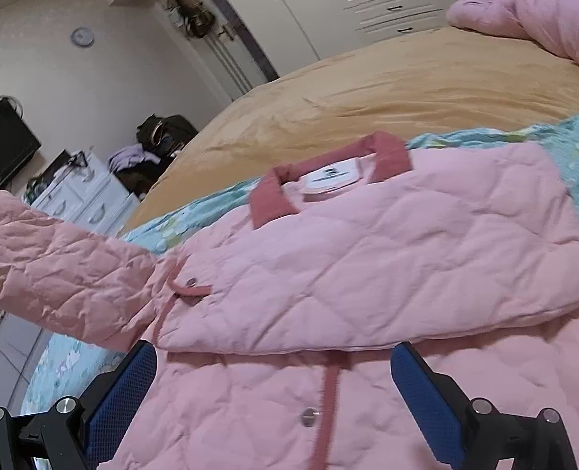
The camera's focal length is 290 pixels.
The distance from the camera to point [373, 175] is 33.4 centimeters.
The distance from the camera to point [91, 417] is 5.4 centimeters.
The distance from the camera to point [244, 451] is 17.3 centimeters.
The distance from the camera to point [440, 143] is 36.1 centimeters.
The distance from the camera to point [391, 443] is 13.8 centimeters.
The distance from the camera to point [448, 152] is 31.8 centimeters.
